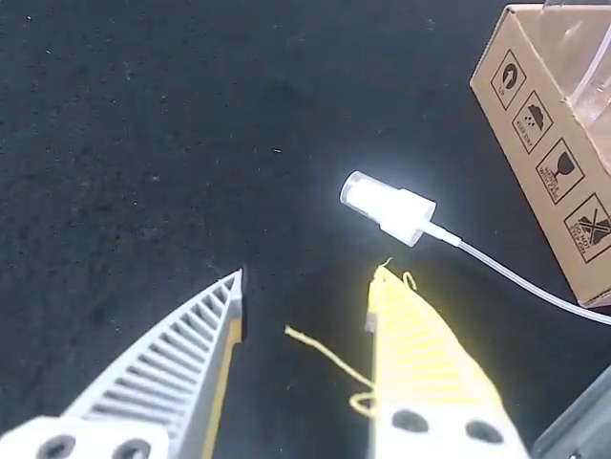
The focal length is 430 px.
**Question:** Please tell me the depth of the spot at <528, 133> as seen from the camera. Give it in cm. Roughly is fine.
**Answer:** 22cm.

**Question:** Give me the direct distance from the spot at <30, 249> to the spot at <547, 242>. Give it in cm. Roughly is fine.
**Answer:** 25cm.

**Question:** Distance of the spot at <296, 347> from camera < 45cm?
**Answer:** Yep.

